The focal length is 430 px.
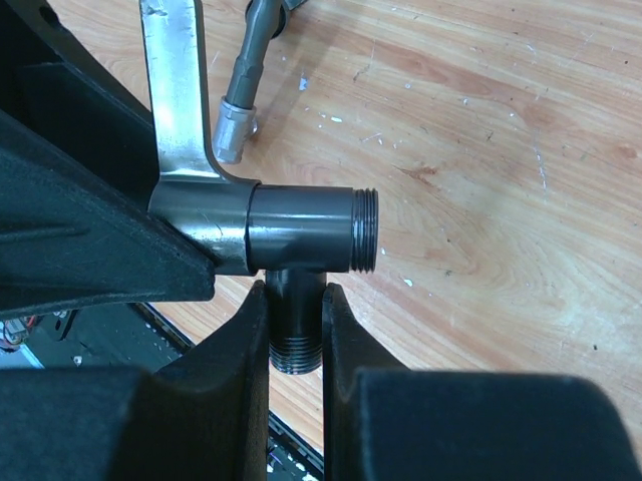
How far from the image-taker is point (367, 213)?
117mm

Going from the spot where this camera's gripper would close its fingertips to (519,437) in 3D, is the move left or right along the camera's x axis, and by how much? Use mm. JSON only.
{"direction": "right", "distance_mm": 21}

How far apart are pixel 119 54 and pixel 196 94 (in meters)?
0.370

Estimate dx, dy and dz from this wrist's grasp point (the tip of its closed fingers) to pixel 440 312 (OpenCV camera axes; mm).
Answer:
(81, 26, 121)

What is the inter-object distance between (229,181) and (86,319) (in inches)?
14.42

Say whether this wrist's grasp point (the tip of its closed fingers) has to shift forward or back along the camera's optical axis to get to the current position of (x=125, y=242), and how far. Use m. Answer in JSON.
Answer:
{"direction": "back", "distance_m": 0.039}

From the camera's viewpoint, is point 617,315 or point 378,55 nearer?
point 617,315

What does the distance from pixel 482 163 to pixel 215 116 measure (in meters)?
0.218

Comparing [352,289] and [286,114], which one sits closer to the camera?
[352,289]

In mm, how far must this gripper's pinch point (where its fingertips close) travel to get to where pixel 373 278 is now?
148

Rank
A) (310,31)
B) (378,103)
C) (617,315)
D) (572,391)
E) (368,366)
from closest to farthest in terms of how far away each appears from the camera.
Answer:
(572,391)
(368,366)
(617,315)
(378,103)
(310,31)

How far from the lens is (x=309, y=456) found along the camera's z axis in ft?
1.014

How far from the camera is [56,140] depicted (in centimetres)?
13.1

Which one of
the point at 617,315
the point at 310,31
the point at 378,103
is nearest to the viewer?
the point at 617,315

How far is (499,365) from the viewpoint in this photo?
25.4 cm

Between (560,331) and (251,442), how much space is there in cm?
22.0

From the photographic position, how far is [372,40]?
299 millimetres

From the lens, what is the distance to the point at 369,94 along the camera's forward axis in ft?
0.977

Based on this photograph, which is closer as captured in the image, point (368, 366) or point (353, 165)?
point (368, 366)

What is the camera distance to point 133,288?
11.9 cm

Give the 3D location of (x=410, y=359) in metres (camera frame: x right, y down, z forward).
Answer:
(0.058, 0.076, 0.278)

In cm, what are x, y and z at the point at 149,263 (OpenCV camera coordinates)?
(-4.6, 0.6, 11.5)

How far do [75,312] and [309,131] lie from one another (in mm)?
295

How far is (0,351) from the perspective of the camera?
47.6 centimetres

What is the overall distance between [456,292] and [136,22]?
380 mm

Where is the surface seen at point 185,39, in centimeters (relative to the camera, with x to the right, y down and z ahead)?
(-3.5, -5.1, 10.9)

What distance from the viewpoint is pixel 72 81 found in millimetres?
122
